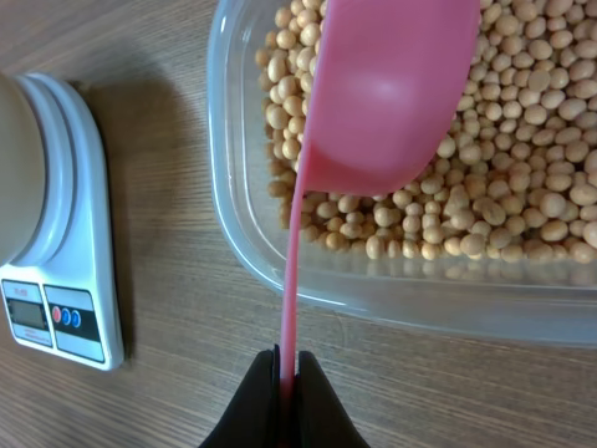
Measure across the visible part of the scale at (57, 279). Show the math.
Physical size ~ 21.4 cm
Edges: (37, 74), (65, 358)
Apparent size = sqrt((65 - 37)**2 + (358 - 74)**2) = 285 px
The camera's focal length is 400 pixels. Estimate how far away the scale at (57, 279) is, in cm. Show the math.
Depth = focal length * physical size / apparent size = 400 * 21.4 / 285 = 30.0 cm
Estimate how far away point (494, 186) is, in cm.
12.7
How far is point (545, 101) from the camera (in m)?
0.126
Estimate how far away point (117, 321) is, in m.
0.287
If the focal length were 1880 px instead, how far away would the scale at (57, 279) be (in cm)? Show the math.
Depth = focal length * physical size / apparent size = 1880 * 21.4 / 285 = 141.2 cm
